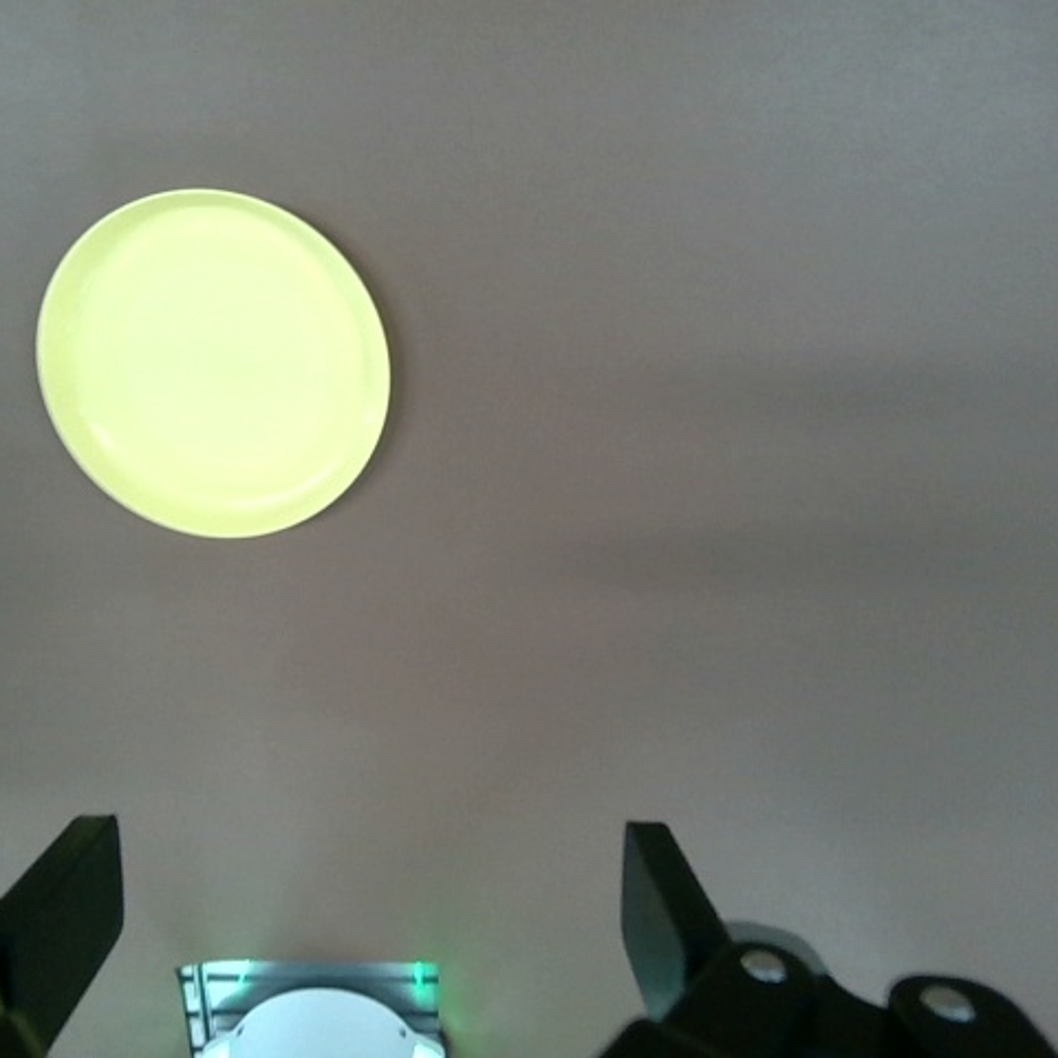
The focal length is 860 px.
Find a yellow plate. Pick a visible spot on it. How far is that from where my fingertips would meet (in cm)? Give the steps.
Where the fingertips would meet: pixel (381, 843), depth ≈ 16.4 cm
Yellow plate: pixel (214, 347), depth ≈ 45.7 cm
Forward = object depth - fingertip depth = 45.7 - 16.4 = 29.3 cm
Right of the fingertips ≈ -10.9 cm
Down from the fingertips ≈ -15.9 cm
Distance = √(forward² + right² + down²) = √(29.3² + (-10.9)² + (-15.9)²) = 35.1 cm
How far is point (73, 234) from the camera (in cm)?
43.9
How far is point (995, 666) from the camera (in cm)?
53.8
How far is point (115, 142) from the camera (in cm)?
42.2
